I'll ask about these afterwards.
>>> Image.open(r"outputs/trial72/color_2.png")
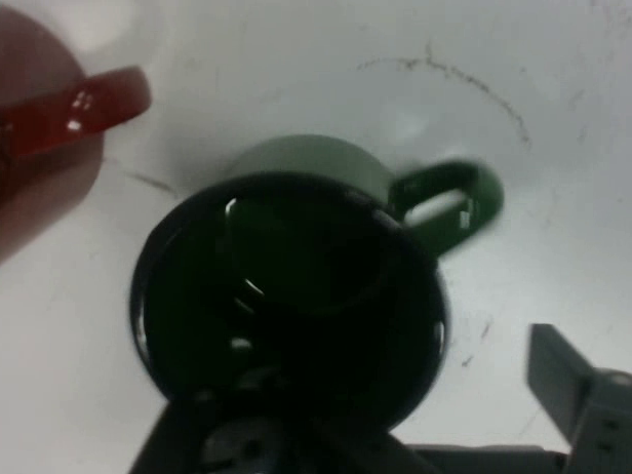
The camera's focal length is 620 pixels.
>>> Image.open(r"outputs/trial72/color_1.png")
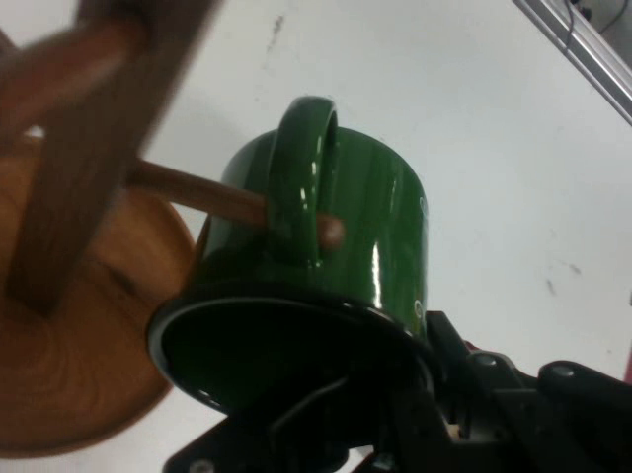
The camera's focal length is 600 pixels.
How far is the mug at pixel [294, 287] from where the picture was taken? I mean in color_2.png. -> 23 cm.
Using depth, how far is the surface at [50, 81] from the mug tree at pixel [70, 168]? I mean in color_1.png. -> 9 cm.
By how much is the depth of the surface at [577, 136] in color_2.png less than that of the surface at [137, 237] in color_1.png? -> 8 cm.
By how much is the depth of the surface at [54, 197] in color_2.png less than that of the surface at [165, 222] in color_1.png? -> 11 cm.
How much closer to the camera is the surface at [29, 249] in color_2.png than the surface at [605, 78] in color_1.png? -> 40 cm.
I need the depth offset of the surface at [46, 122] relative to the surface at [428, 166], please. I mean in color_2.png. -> -6 cm.
